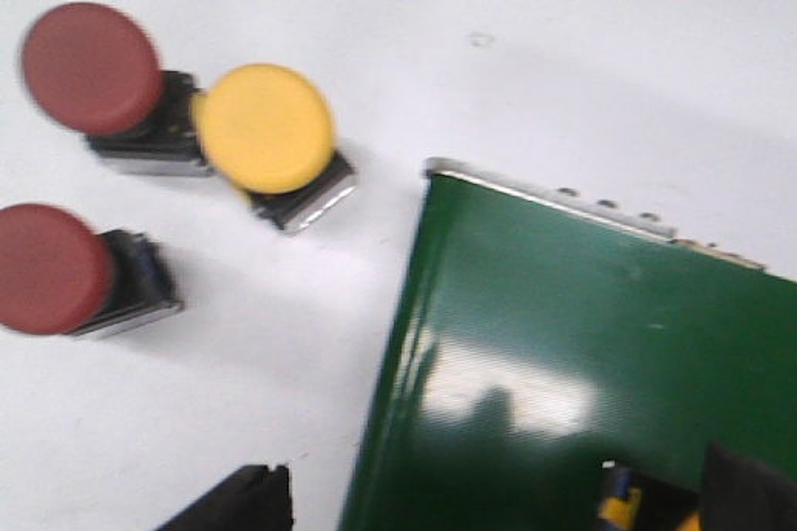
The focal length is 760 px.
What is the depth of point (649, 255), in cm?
24.2
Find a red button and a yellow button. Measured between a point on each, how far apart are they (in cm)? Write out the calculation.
Red button: at (56, 266), depth ~ 21.4 cm
Yellow button: at (266, 130), depth ~ 22.3 cm
Difference across the image ~ 6.9 cm
Depth difference = 22.3 - 21.4 = 0.9 cm
Total distance = sqrt(difference across the image**2 + depth difference**2) = sqrt(6.9**2 + 0.9**2) = 7.0 cm
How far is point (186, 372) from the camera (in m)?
0.290
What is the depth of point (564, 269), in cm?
23.9
